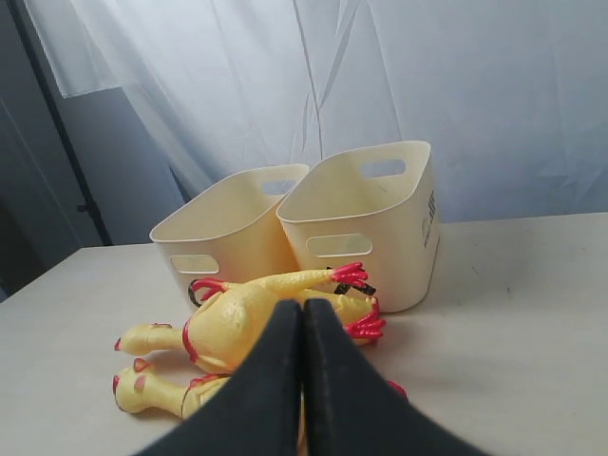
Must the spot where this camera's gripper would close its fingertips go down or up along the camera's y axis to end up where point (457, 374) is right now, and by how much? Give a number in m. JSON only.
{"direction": "down", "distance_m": 0.128}

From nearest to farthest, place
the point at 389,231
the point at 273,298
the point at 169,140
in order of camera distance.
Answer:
the point at 273,298 → the point at 389,231 → the point at 169,140

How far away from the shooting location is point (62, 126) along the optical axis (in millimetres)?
1150

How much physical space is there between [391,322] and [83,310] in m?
0.56

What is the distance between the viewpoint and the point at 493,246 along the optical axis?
64.0 cm

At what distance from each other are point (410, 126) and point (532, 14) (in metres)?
0.24

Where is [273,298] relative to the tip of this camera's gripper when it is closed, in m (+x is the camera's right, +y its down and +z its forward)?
(-0.032, 0.059, 0.361)

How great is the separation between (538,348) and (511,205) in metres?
0.41

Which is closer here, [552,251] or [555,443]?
[555,443]

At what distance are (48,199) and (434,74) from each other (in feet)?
5.05

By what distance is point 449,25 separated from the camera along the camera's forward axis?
2.373 ft

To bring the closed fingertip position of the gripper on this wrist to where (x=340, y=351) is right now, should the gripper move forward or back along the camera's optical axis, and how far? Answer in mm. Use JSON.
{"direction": "back", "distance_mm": 32}

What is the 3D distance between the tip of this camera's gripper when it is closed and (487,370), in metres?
0.40

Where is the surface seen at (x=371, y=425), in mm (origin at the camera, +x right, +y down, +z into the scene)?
(10, 30, 65)

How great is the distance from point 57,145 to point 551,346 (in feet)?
5.23

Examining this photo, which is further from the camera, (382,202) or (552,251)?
(382,202)

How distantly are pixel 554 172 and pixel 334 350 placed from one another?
30.90 inches

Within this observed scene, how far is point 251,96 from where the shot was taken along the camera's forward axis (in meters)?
0.94

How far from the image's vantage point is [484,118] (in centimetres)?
76.6

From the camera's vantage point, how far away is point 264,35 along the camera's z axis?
2.841 ft

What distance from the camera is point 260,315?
46.3 cm

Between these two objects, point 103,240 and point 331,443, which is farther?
point 103,240

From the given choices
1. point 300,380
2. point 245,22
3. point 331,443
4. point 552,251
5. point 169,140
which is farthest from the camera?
point 169,140

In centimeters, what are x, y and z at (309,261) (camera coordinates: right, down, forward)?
(0.8, 6.6, 57.2)

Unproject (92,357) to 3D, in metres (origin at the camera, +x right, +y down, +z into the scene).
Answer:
(-0.301, 0.215, 0.678)

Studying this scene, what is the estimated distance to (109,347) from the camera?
2.257ft

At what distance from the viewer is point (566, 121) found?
2.348 ft
